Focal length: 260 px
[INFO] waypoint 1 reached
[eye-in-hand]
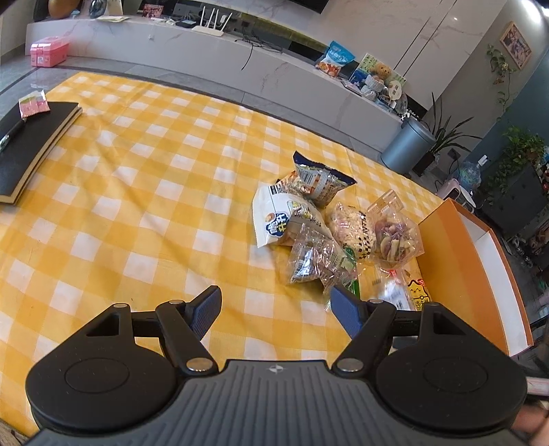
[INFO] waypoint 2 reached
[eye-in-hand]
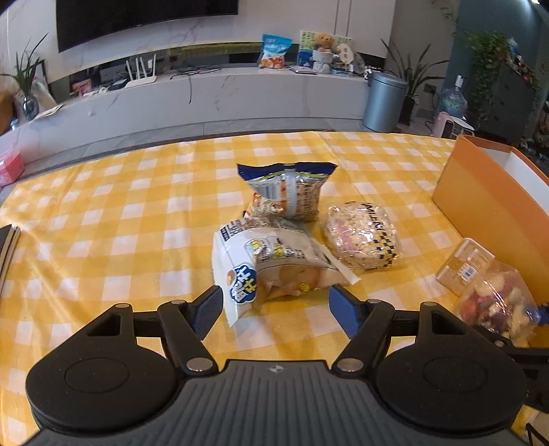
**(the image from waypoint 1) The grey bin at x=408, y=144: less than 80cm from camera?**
No

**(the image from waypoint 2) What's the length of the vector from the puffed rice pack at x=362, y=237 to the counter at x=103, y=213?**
30.9cm

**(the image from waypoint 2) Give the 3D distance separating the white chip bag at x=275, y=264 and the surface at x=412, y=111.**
211.0cm

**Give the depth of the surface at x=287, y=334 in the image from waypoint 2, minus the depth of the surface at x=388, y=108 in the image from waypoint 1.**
-140.2cm

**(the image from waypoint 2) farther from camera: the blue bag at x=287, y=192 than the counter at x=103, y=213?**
No

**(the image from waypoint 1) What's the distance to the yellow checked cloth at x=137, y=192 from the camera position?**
26.2cm

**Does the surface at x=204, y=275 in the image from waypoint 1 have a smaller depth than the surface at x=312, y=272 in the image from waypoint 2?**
No

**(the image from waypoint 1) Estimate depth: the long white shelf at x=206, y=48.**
121.9cm

